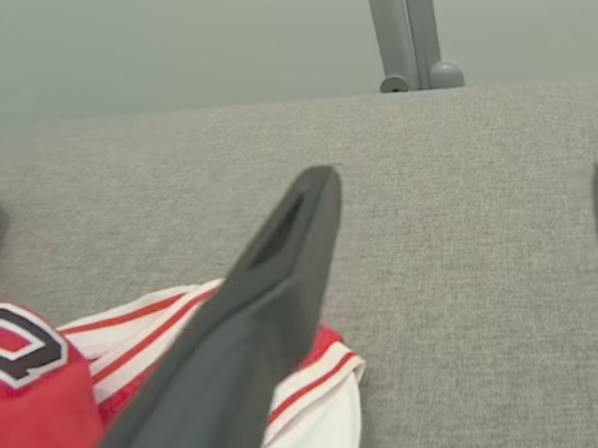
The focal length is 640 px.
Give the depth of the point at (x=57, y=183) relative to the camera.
about 419 mm
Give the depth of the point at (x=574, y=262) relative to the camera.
about 253 mm
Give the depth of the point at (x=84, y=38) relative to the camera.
about 805 mm
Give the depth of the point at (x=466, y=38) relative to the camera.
about 684 mm
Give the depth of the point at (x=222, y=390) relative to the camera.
about 76 mm
